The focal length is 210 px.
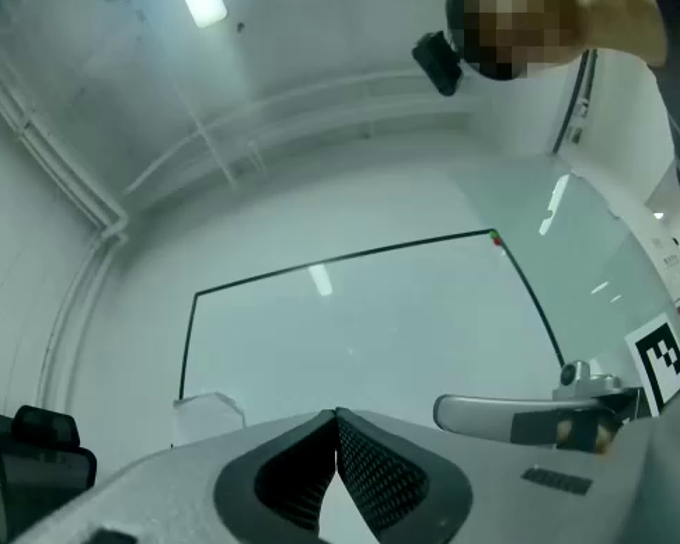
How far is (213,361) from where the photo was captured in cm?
58.3

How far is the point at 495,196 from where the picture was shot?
1297mm

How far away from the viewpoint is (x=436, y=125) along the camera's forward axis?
2.015 m

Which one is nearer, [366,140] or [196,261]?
[196,261]

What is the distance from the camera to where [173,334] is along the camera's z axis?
1047 mm

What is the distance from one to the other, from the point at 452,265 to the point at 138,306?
2077 millimetres

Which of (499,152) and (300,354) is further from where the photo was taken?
(499,152)

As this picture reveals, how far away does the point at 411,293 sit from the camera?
2.024 ft

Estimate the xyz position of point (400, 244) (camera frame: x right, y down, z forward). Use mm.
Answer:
(211, -98, 740)

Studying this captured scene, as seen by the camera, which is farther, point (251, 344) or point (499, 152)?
point (499, 152)

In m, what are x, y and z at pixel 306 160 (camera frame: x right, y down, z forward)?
(-0.310, -1.084, 1.960)

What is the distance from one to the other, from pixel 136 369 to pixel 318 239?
1472 mm

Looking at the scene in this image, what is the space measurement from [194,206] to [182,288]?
1.133 m

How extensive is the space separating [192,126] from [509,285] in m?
2.678

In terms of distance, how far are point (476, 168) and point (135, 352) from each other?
2879mm

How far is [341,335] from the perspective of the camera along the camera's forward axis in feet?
1.886

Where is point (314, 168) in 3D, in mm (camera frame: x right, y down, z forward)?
(-213, -917, 1816)

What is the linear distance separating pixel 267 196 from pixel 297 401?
1.626m

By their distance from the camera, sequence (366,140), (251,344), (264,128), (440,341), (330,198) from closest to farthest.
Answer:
(440,341), (251,344), (330,198), (264,128), (366,140)

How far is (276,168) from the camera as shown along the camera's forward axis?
197.6cm

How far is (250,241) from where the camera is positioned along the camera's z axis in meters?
1.388

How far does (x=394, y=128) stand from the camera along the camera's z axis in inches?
79.92

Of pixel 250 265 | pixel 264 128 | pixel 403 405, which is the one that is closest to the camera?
pixel 403 405
